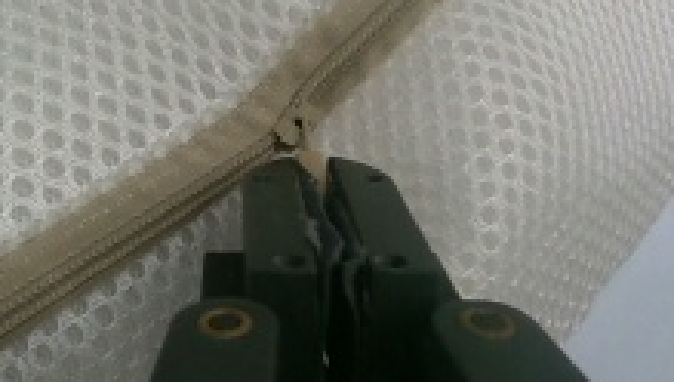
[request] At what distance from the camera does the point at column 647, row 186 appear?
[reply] I'd say 16.1 cm.
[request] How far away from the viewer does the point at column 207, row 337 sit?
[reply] Looks like 6.5 cm.
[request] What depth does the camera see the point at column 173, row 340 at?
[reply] Its depth is about 6.4 cm.
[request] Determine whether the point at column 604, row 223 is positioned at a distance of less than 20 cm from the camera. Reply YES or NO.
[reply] YES.
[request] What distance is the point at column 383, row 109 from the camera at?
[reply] It's about 11.2 cm away.
